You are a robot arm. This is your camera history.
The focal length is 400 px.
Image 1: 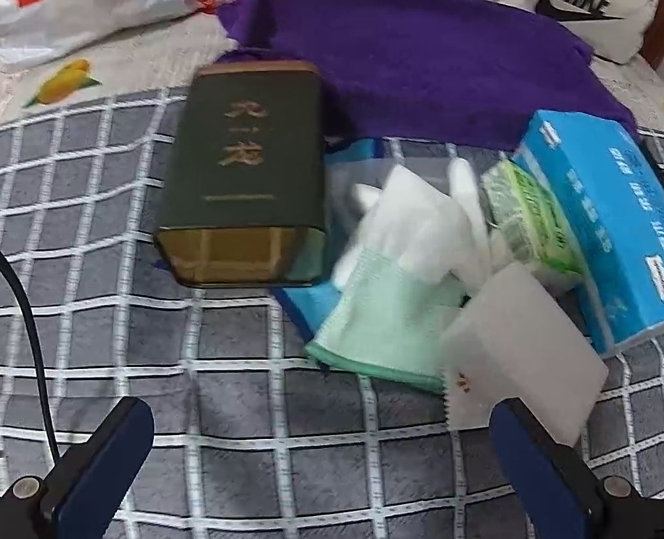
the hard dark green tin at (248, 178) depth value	0.171m
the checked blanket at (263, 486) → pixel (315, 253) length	0.111m
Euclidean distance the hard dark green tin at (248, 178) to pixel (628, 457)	0.268m
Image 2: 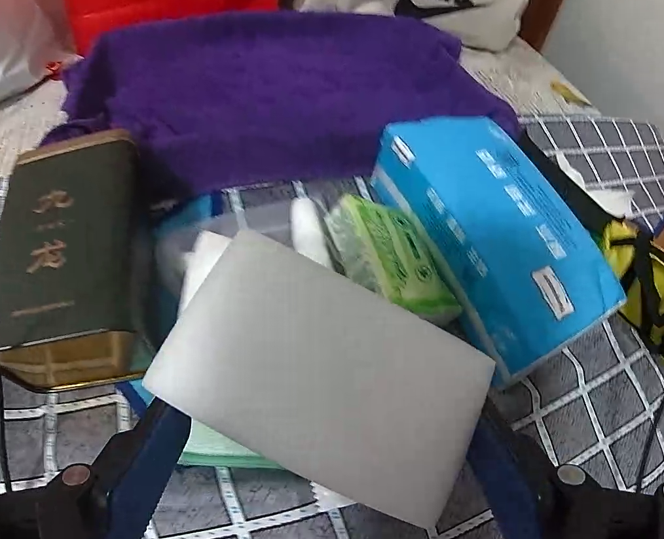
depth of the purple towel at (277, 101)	0.301m
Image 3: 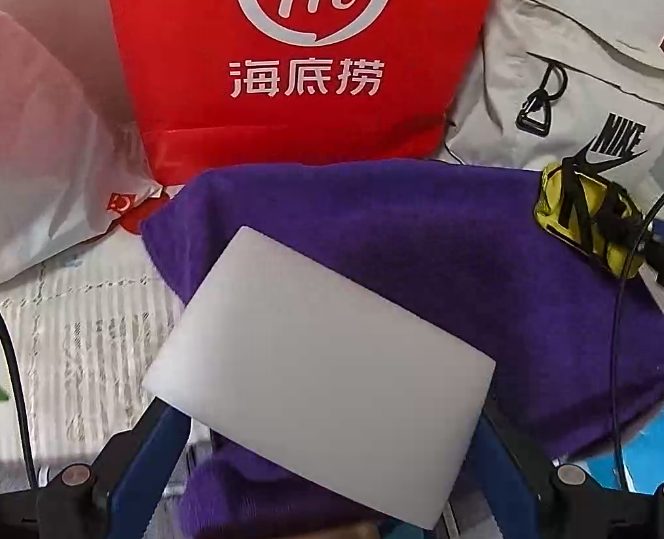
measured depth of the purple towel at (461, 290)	0.262m
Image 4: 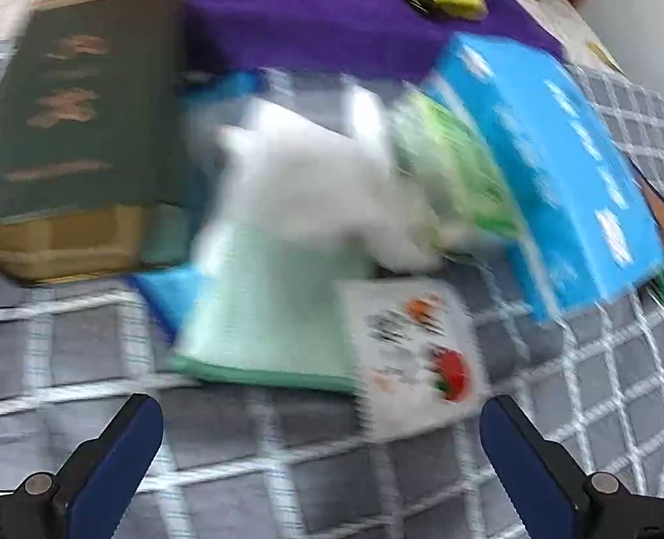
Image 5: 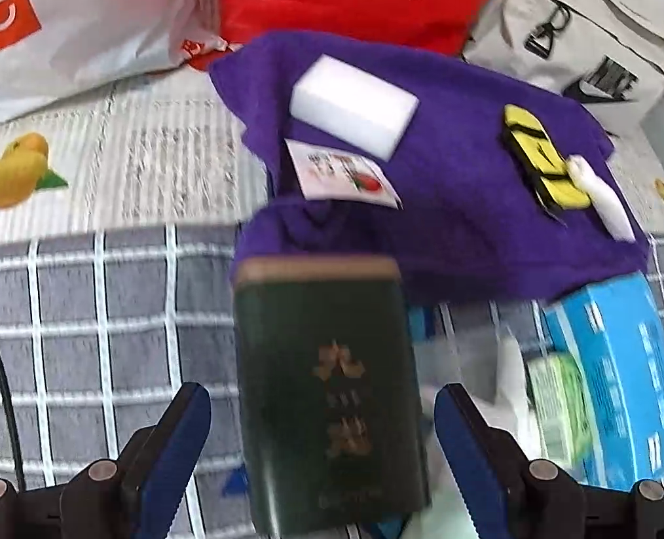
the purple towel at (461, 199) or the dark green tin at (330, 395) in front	the dark green tin
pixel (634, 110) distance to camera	0.383m
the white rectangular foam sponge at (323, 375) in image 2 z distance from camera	0.091m
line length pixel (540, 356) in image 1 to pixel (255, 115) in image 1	0.177m
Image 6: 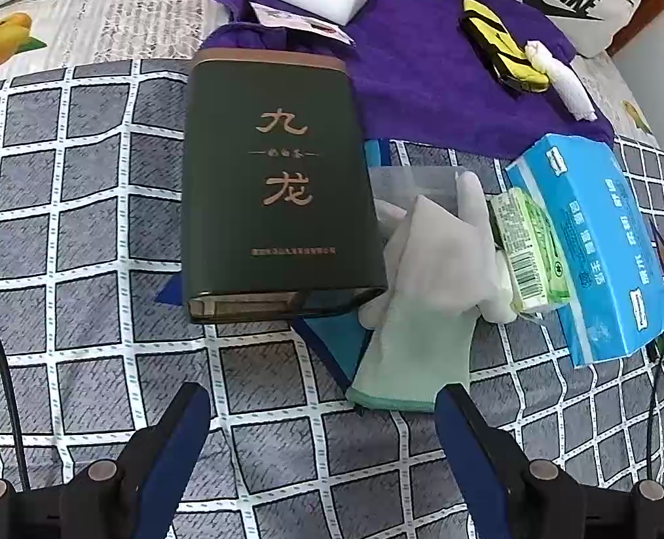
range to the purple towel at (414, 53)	0.286m
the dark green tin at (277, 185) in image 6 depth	0.150m
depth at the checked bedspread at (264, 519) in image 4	0.132m
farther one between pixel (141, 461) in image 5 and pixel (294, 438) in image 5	pixel (294, 438) in image 5
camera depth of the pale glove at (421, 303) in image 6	0.187m
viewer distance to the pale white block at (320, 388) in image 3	0.091m
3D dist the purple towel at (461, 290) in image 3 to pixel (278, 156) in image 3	0.157m
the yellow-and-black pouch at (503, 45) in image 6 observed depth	0.301m
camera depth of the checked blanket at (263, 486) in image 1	0.163m
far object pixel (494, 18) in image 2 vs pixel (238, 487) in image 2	pixel (494, 18) in image 2
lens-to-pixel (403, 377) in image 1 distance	0.186m
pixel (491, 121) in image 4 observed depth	0.191m
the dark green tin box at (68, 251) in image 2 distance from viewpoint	0.143m
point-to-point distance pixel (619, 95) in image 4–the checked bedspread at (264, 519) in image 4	0.459m
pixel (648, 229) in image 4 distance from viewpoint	0.168m
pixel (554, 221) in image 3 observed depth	0.286m
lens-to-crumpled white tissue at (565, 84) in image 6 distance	0.281m
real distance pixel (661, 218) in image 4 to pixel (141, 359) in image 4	0.408m
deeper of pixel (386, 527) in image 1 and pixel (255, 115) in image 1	pixel (255, 115) in image 1
